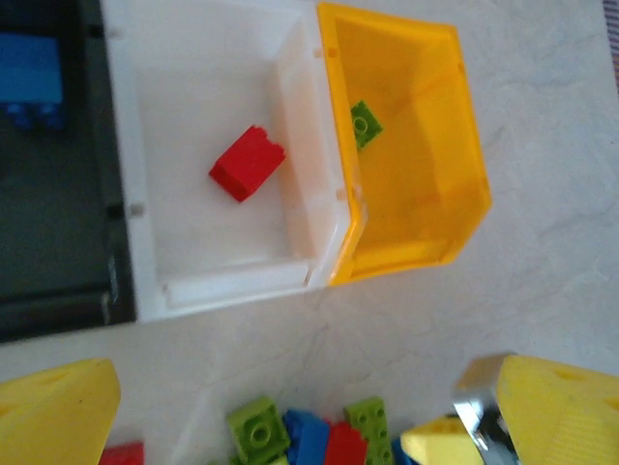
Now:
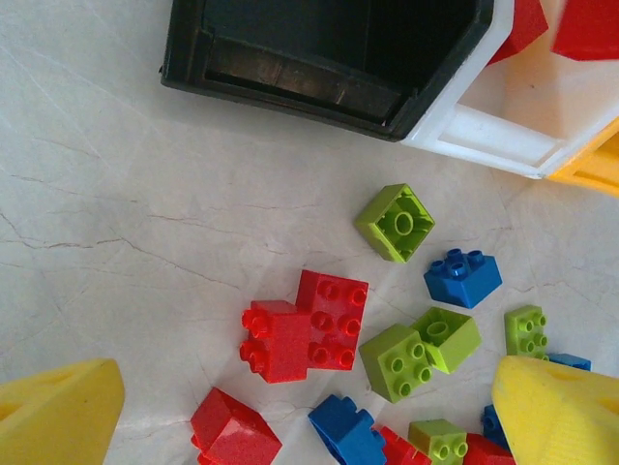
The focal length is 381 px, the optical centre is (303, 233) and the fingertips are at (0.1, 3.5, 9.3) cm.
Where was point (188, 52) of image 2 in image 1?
out of view
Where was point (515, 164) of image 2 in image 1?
[279, 291]
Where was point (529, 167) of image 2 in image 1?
[297, 288]
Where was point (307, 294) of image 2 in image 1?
out of view
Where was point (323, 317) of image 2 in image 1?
out of view
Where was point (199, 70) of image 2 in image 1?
out of view
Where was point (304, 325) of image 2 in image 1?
out of view
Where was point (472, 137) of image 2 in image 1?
[206, 294]
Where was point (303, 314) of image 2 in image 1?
out of view
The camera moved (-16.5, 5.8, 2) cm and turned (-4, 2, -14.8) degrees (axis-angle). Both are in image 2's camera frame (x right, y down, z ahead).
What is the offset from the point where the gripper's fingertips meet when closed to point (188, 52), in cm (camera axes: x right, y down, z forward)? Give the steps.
Match in image 1: out of view, so can't triangulate
Estimated depth: about 14.0 cm
Right of the camera = (x - centre x) * depth / focal length = (188 - 303) * 14.0 / 381 = -4.2 cm
Down from the camera = (y - centre y) * depth / focal length = (52 - 233) * 14.0 / 381 = -6.7 cm
Offset = (right, down, depth) - fingertips = (-4.2, -6.7, 14.0) - (0.1, 3.5, 9.3) = (-4.3, -10.2, 4.7) cm
Between the fingers? no
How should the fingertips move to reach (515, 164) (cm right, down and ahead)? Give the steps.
Match in image 1: (279, 291)
Lens distortion: small
With the camera's turn undone = (279, 291) rotated by (4, -2, 14.8) degrees = (255, 255)
Disparity in x = 255 - 515 = -260 px
Pixels from centre = 255 - 303 = -48 px
Depth = (focal length * move right - pixels from centre * move ahead) / disparity = (381 * (-16.5) - (-48) * 2) / (-260) = (-6286.5 - (-96)) / (-260) = -6190.5 / (-260) = 23.8 cm
Right of the camera: about 13.4 cm
Down from the camera: about -4.4 cm
Offset = (right, down, depth) - fingertips = (13.4, -4.4, 23.8) - (0.1, 3.5, 9.3) = (13.3, -7.9, 14.5) cm
Between the fingers? no
